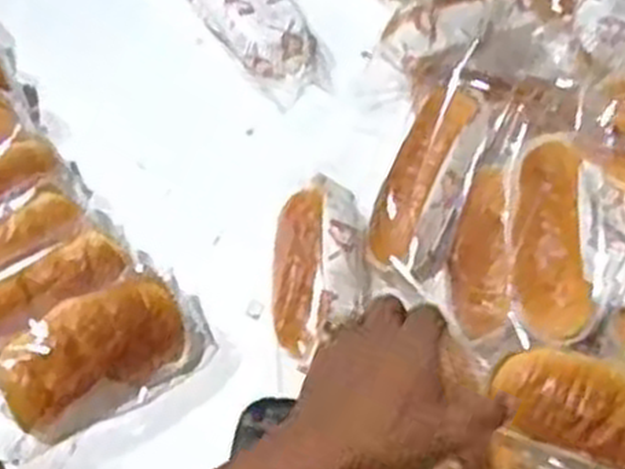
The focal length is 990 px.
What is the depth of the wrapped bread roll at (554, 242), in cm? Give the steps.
Endpoints: (542, 140), (561, 346)
Real span ≈ 14.4 cm
Span in the image = √((561 - 542)² + (346 - 140)²) = 207 px
Distance from the camera = focal length · real span / span in the image = 990 · 14.4 / 207 = 68.9 cm
